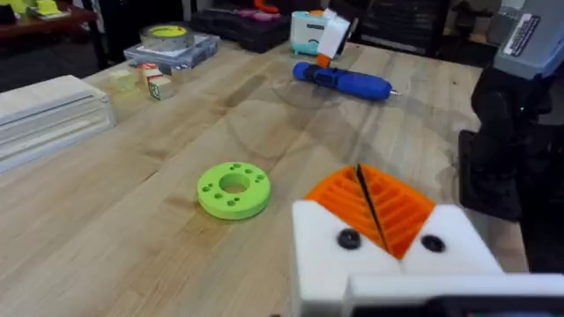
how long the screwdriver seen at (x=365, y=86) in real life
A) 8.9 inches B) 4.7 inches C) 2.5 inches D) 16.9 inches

A) 8.9 inches

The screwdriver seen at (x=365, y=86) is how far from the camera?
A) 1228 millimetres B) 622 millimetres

B) 622 millimetres

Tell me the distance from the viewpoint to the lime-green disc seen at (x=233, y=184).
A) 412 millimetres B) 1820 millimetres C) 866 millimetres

A) 412 millimetres

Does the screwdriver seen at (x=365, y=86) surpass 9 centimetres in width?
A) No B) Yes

A) No

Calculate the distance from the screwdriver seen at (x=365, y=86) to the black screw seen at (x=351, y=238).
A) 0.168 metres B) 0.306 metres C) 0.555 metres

C) 0.555 metres

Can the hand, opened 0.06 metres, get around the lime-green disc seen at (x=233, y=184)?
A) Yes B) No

B) No

